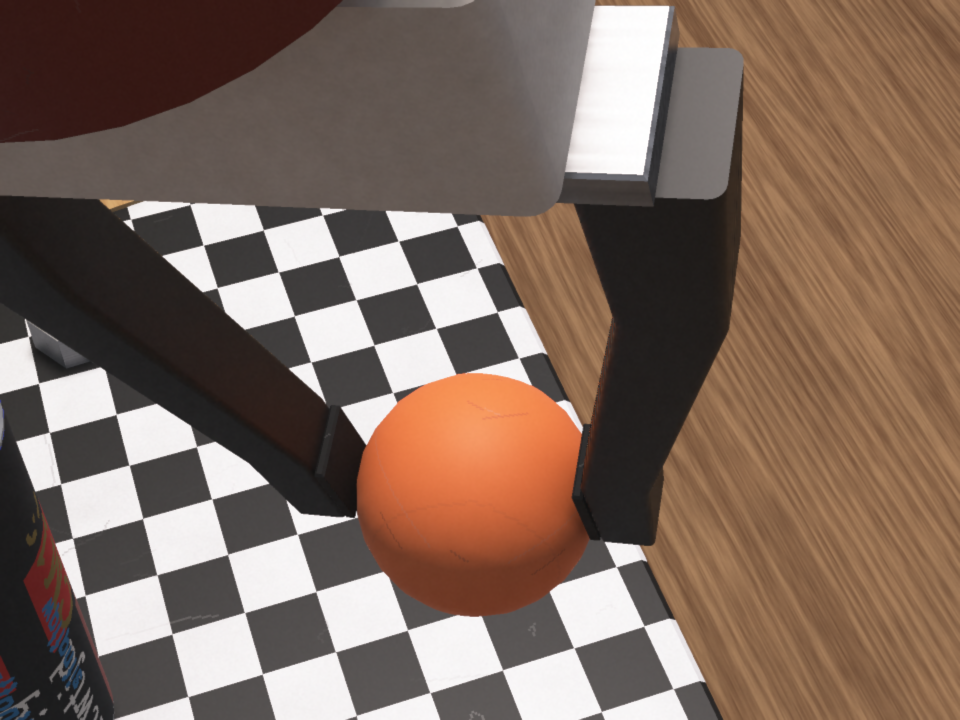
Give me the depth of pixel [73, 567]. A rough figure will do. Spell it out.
fifty centimetres
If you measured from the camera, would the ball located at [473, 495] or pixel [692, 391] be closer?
pixel [692, 391]
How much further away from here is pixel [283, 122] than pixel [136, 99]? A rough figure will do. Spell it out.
three centimetres
